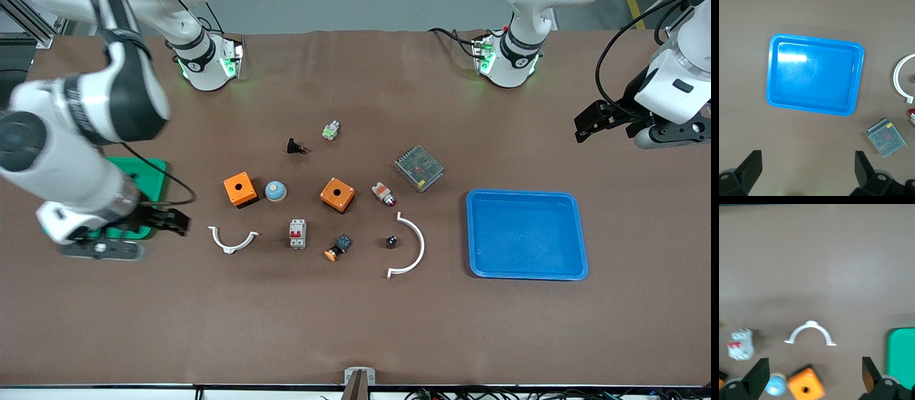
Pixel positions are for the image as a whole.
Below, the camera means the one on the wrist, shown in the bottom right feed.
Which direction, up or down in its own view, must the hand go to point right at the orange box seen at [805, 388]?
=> Go down to aim at the orange box seen at [805, 388].
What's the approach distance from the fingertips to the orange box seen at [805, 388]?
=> 10.8 in more.
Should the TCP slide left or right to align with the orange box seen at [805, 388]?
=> Going by the photo, left.
